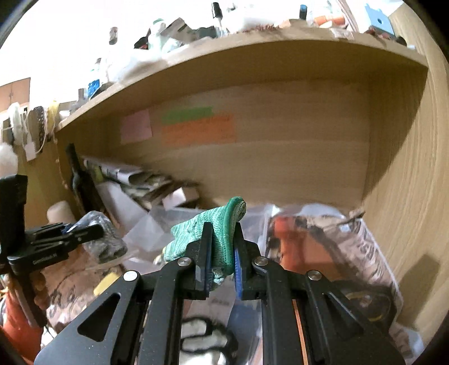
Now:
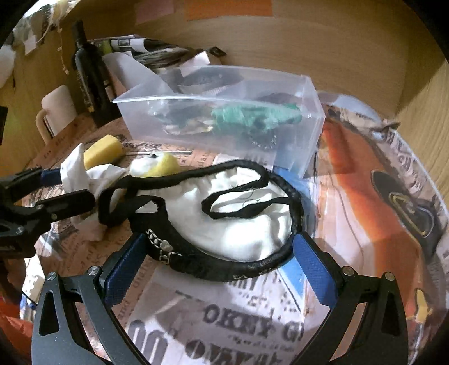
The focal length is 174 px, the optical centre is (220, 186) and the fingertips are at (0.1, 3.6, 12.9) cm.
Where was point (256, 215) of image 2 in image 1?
[205, 352]
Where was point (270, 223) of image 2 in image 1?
[212, 357]
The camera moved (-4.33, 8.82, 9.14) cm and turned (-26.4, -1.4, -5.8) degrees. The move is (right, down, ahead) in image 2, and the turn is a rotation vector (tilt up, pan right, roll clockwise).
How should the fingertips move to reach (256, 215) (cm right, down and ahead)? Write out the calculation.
Match in image 1: (205, 352)
Lens distortion: too large to triangulate
Estimated depth ≈ 12.2 cm
Right of the camera = (x − centre x) × depth / focal length = (256 − 220) × 12.2 / 174 = 2.5 cm
Down from the camera = (y − centre y) × depth / focal length = (215 − 186) × 12.2 / 174 = 2.0 cm
From the fingertips = (right, down, depth) − fingertips = (2.5, 2.0, 12.2) − (0.1, 3.6, 12.9) = (2.4, -1.6, -0.7) cm
Between the fingers? maybe
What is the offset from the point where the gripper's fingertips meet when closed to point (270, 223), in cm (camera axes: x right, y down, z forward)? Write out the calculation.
Match in image 1: (212, 357)
Lens distortion: too large to triangulate
Estimated depth ≈ 11.4 cm
Right of the camera ≈ 3.4 cm
Down from the camera ≈ 2.6 cm
From the fingertips = (right, down, depth) − fingertips = (3.4, 2.6, 11.4) − (0.1, 3.6, 12.9) = (3.3, -1.0, -1.5) cm
Between the fingers? maybe
